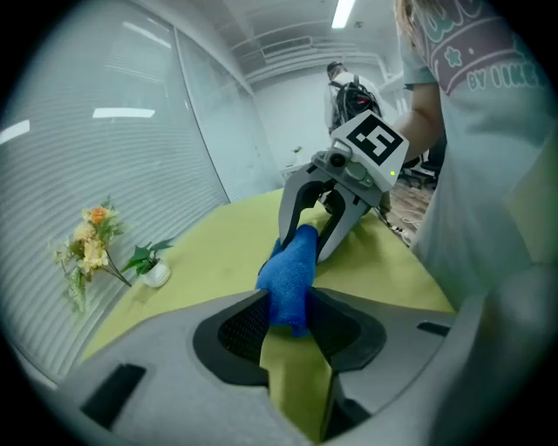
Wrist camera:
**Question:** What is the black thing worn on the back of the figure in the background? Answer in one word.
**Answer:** Backpack

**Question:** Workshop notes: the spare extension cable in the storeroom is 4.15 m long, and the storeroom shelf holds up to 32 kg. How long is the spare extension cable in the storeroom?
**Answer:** The spare extension cable is 4.15 m long.

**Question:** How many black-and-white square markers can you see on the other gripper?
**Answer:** Just one

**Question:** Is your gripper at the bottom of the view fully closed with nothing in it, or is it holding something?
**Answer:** Holding something blue

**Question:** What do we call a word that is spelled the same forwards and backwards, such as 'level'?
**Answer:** A word that reads the same forwards and backwards is called a palindrome.

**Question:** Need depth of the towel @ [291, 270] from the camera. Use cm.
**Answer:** It's about 11.0cm away.

